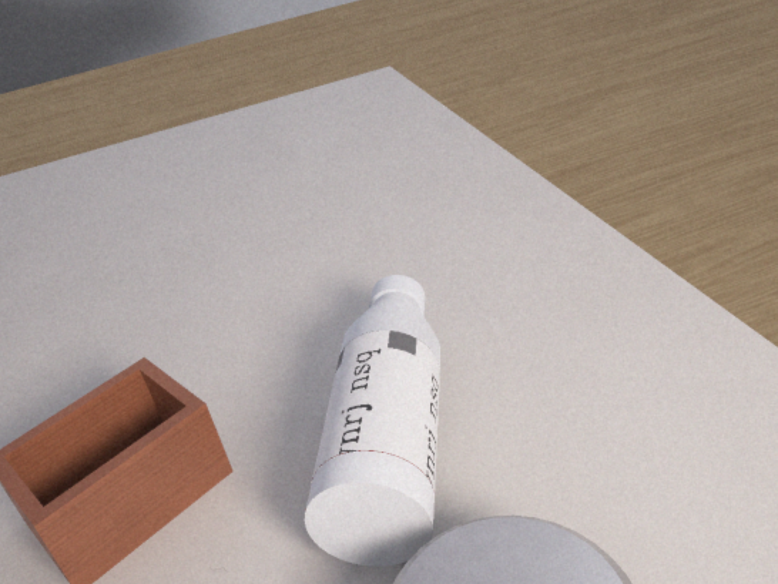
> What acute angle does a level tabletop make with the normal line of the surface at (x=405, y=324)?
62°
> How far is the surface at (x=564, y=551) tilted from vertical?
90°
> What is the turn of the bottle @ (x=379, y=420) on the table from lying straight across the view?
85°
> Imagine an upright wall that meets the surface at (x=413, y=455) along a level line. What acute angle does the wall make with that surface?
39°
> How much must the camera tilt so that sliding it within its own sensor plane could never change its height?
55°
